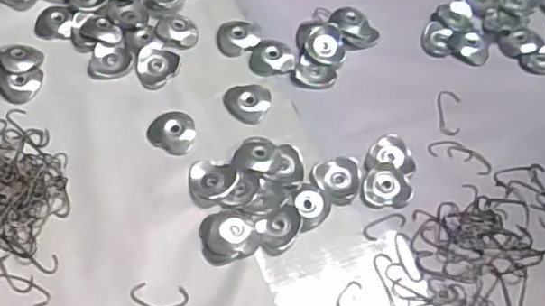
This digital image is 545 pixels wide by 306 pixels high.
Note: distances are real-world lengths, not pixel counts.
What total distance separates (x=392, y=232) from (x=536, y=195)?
4.64 inches

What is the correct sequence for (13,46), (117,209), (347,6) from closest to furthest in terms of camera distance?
(117,209)
(13,46)
(347,6)

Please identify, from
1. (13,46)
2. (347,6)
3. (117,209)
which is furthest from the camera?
(347,6)

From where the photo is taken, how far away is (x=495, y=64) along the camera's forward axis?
56.7 centimetres

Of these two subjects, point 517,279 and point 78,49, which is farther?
point 78,49

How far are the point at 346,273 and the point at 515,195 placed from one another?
0.149 m

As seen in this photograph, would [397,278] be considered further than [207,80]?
No

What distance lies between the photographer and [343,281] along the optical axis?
0.452m

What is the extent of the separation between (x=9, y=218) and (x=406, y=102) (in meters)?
0.322

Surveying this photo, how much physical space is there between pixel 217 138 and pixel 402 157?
0.462ft

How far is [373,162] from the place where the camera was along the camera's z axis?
1.632 feet

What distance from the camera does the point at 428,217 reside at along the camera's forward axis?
0.486 metres

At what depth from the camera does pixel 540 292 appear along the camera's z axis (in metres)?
0.464

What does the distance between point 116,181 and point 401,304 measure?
21.7 centimetres

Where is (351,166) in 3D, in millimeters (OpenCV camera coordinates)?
(58, 10, 493)

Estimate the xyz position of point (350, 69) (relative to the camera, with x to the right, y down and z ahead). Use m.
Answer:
(0.064, -0.069, 0.543)

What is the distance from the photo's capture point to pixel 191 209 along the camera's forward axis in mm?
462

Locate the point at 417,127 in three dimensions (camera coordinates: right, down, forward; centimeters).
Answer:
(11.3, -2.0, 52.5)

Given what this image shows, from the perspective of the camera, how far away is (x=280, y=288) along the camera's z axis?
0.445 meters

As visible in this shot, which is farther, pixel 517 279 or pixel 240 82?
pixel 240 82

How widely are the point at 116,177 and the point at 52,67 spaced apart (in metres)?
0.116

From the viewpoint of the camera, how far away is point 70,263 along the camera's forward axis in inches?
16.99

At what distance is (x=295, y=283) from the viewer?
17.68 inches
